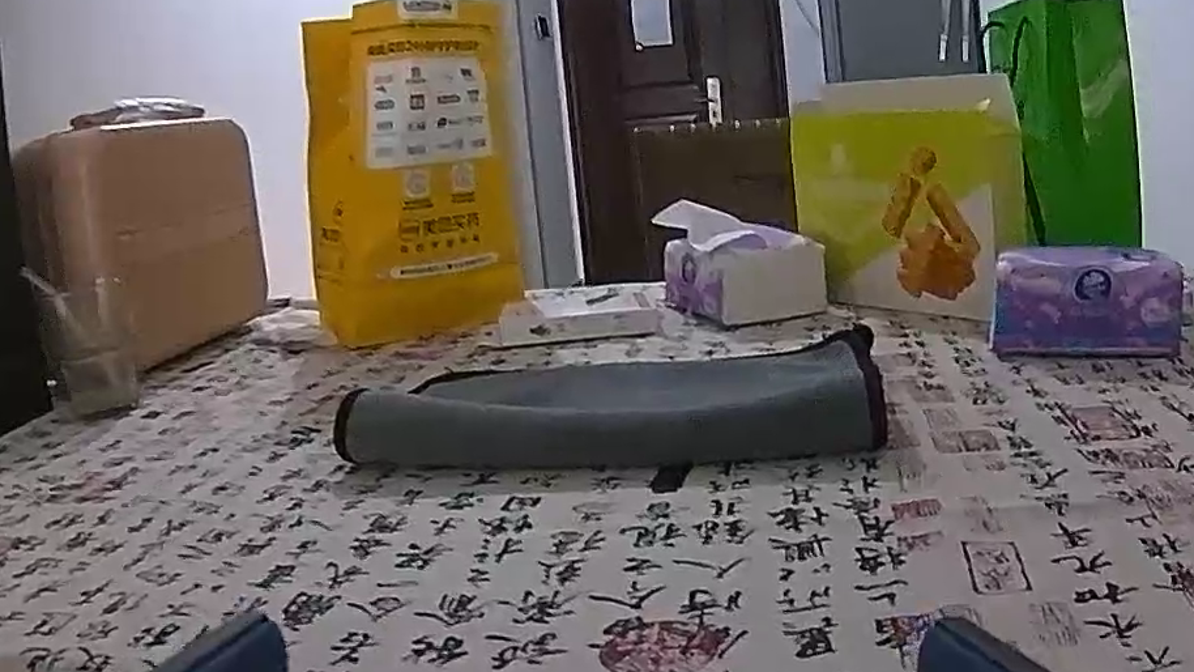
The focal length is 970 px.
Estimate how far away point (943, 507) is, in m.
0.40
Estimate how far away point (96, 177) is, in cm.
73.3
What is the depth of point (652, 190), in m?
1.55
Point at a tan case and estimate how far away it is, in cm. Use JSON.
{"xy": [149, 204], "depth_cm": 80.8}
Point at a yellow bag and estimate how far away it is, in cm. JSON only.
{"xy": [410, 211], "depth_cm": 81.8}
